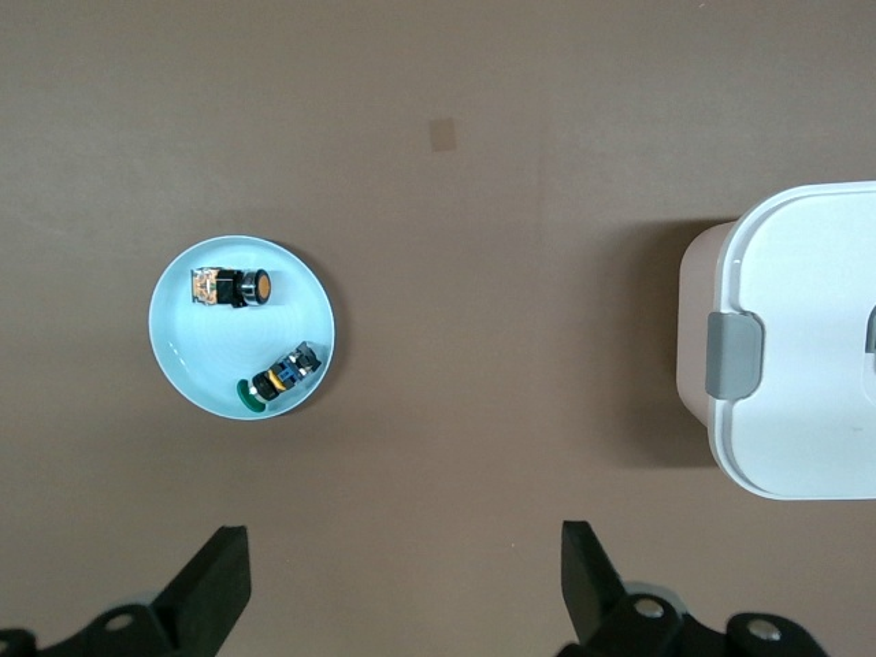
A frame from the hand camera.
If a tape measure were stretched from the green-tipped switch at column 282, row 381 to the grey clip at column 739, row 356, which way would it unroll in the image, left or right? -> right
If I tell you to grab whichever is farther left in the image, which do you take, the grey clip at column 739, row 356 or the orange switch at column 234, row 290? -> the orange switch
